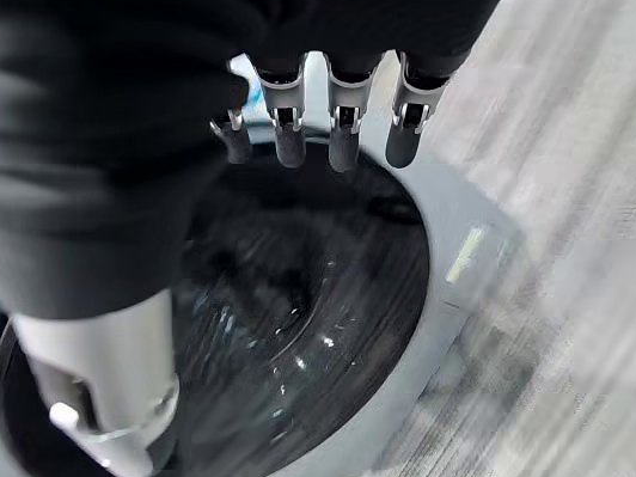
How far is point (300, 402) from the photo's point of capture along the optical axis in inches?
19.11

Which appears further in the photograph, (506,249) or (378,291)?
(506,249)

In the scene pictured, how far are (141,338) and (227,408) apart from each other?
410 mm

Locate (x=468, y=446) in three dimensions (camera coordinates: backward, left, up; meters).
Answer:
(-0.640, -0.256, -0.355)

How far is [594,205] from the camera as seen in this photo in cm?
59.6

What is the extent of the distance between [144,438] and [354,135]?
0.149m

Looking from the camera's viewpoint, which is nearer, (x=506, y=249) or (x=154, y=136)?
(x=154, y=136)

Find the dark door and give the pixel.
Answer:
(309, 281)

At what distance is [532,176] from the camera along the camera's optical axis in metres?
0.674

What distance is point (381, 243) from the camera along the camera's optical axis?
468mm

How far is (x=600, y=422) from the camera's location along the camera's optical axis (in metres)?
0.523

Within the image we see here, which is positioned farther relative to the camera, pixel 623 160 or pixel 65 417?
pixel 623 160

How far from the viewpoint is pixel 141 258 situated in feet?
0.206

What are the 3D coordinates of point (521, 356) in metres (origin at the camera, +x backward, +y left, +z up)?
(-0.616, -0.335, -0.195)

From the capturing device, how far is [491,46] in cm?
80.6

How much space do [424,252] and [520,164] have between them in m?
0.356

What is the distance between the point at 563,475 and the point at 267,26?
0.705m

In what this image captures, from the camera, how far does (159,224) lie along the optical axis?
63mm
